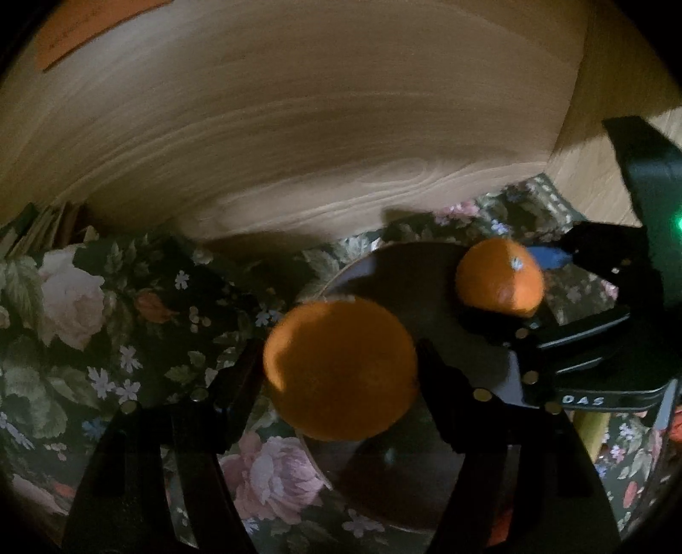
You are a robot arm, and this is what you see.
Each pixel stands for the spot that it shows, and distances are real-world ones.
[request] what is distance between the point at <145, 297> and the point at <320, 464>
[reply] About 124 millimetres.
[request] How far is the point at <320, 464> from me, looking through this camera?
[reply] About 106 millimetres.
[request] I'd like the distance from the camera to the point at <173, 175>.
[reply] About 132 millimetres.
[request] The point at <173, 175> is how far from the point at <449, 253>?
[reply] About 207 millimetres.
[request] Estimate how far from the lens the point at <449, 253> is.
[reply] About 194 millimetres.
[request] Say whether the point at <222, 197> sits closer to the lens than the point at <368, 234> does. Write 1 for yes and 0 for no.
[reply] 1
[request] Find the depth of the point at <158, 388>.
[reply] About 105 millimetres.
